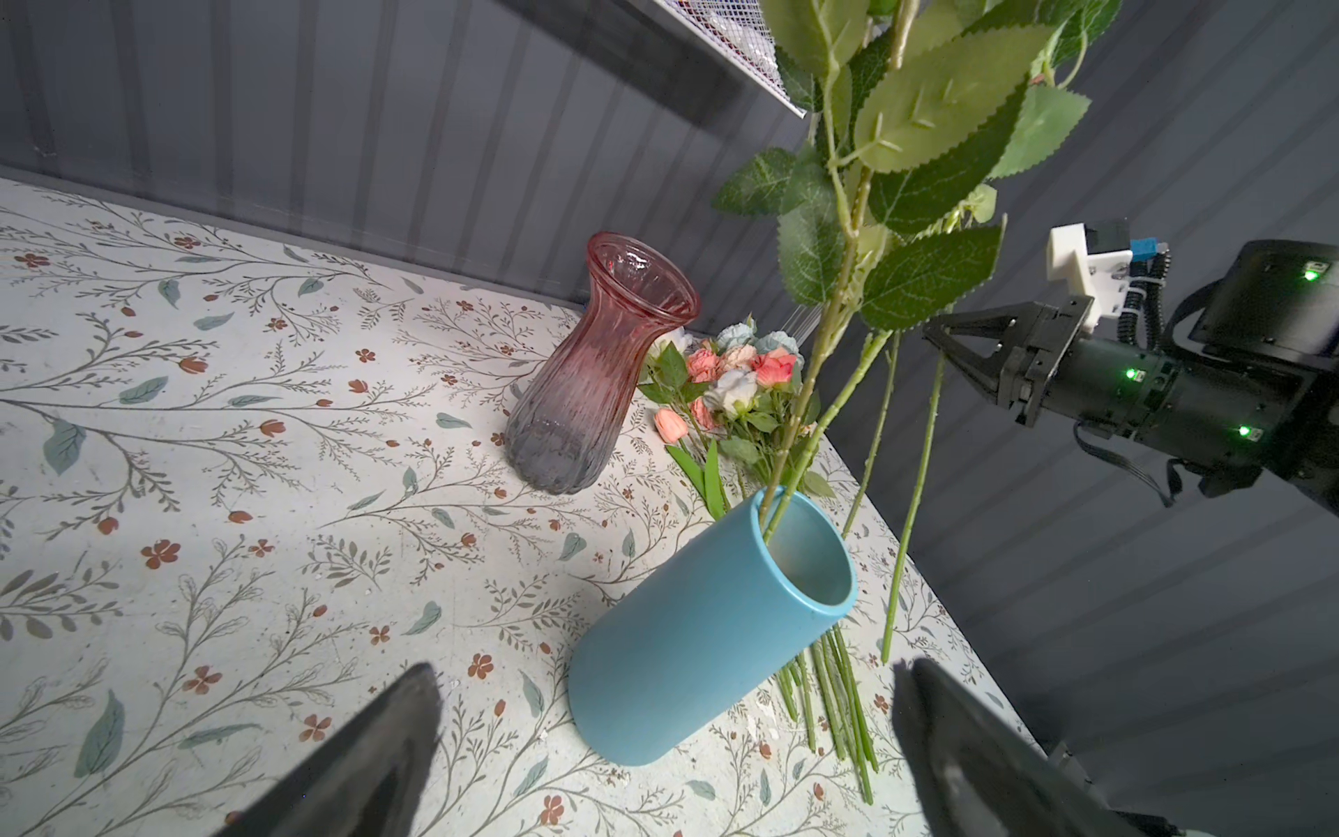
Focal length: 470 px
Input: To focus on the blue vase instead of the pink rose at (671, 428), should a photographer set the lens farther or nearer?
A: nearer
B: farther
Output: A
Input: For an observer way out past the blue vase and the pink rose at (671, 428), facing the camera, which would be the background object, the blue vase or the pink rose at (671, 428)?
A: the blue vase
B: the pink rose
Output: A
